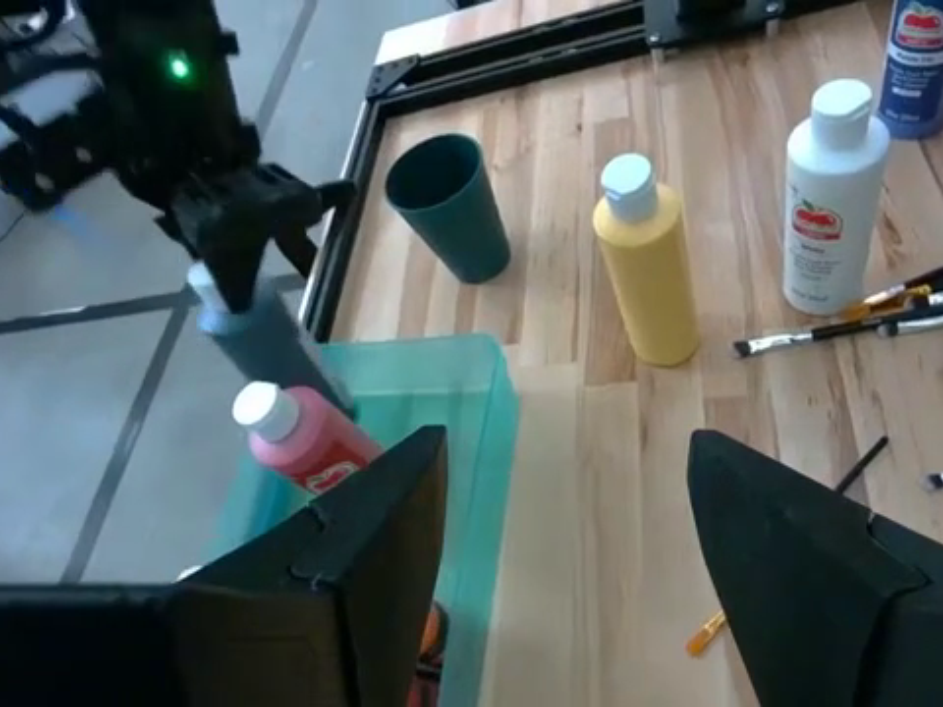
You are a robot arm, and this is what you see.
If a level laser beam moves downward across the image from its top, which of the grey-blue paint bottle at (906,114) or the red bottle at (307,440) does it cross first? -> The grey-blue paint bottle
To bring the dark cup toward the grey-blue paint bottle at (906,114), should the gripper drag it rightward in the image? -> Yes
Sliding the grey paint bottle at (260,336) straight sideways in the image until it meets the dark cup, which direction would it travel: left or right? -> Right
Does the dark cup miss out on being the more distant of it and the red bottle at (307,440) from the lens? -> No
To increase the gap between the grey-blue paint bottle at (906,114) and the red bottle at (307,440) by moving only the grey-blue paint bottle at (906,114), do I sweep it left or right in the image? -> Right
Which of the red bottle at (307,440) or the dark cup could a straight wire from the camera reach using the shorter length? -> The red bottle
